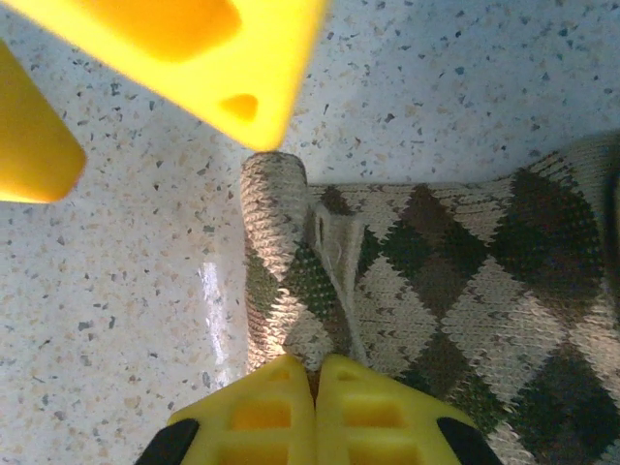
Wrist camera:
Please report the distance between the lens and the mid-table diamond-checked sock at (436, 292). about 10.2 centimetres
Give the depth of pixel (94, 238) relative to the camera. about 13.2 centimetres
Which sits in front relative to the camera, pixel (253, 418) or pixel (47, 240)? pixel (253, 418)
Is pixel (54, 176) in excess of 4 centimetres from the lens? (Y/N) Y
